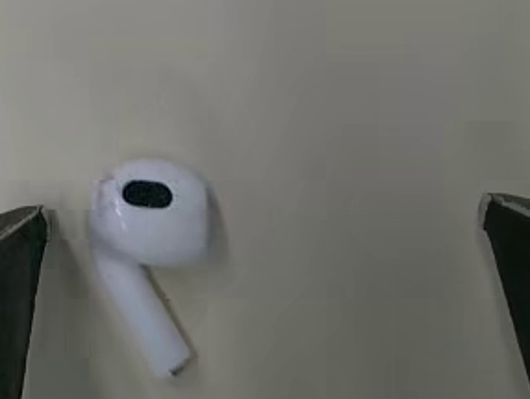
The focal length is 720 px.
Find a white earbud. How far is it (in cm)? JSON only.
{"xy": [147, 216], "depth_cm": 9.7}
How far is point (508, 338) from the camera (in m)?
0.105
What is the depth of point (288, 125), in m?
0.102
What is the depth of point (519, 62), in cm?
10.5
